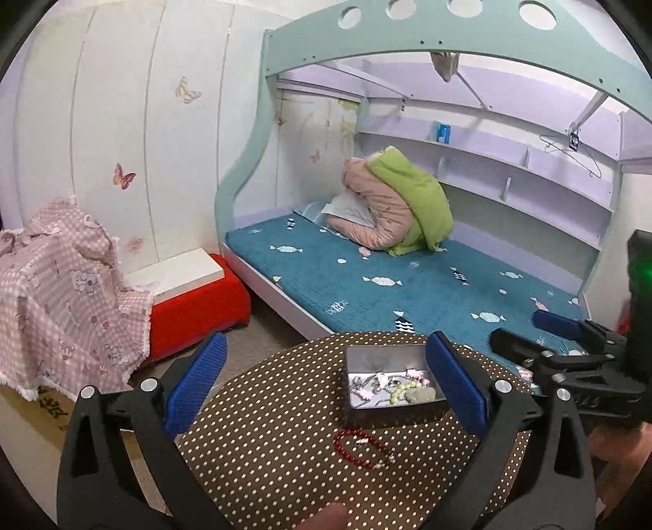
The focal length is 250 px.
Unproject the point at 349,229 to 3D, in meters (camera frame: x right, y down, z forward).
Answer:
(0.127, -0.184, 1.397)

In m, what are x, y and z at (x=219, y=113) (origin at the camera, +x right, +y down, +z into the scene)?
(-0.557, -0.775, 1.048)

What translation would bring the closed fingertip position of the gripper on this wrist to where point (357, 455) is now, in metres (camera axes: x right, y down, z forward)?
(0.038, 0.197, 0.103)

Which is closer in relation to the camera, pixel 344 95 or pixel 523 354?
pixel 523 354

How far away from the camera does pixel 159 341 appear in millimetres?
919

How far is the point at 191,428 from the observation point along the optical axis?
0.234 metres

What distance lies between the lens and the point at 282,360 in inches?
14.19

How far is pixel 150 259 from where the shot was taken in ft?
3.590

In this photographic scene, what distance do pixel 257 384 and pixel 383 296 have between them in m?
0.749

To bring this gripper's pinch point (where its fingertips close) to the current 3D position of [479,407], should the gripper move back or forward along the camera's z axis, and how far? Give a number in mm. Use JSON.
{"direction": "back", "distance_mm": 72}

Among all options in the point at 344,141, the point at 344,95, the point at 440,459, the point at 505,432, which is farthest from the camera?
the point at 344,141

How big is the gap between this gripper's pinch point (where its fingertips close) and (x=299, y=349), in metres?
0.276

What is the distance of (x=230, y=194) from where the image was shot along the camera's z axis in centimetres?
129.8

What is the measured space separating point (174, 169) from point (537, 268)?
2161 millimetres

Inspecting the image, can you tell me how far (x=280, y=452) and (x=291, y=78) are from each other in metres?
1.621

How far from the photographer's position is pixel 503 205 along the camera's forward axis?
124.2cm

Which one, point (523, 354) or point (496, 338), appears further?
point (496, 338)

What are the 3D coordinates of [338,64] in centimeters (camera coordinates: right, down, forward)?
(6.1, -96.8, 93.9)

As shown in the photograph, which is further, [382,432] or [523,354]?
[382,432]

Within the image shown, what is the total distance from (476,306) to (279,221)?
122.3cm

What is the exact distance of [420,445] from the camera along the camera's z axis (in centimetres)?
24.0

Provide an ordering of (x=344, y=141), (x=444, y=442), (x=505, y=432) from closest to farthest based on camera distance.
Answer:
(x=505, y=432)
(x=444, y=442)
(x=344, y=141)

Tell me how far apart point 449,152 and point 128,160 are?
1.820 m

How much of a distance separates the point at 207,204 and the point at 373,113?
141.2 cm

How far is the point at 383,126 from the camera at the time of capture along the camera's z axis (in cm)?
166.5

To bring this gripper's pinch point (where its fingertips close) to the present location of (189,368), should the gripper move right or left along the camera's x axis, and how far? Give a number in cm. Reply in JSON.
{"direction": "left", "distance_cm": 5.1}

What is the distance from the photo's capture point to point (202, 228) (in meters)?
1.271
